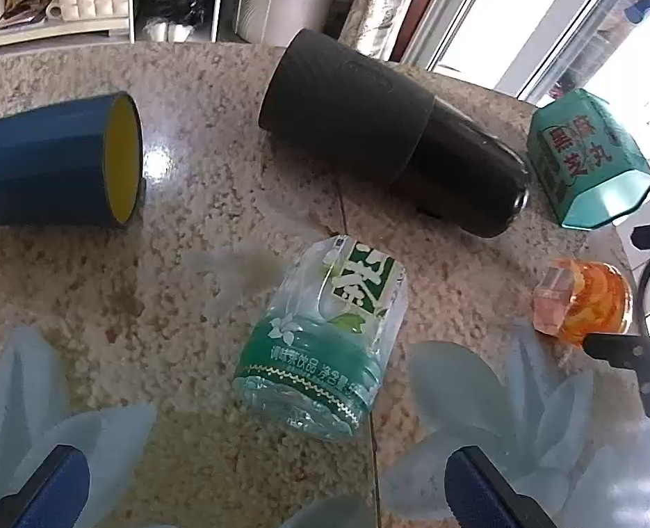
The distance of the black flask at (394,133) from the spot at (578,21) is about 0.869 metres.
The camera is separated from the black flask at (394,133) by 0.239 metres.
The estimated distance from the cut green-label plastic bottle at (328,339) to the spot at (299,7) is 1.491 metres.
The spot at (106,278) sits 0.215 metres from the camera.
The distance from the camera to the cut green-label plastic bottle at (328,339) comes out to 0.167 metres.
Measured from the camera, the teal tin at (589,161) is 0.291 metres away.
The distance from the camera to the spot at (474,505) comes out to 0.089 metres.
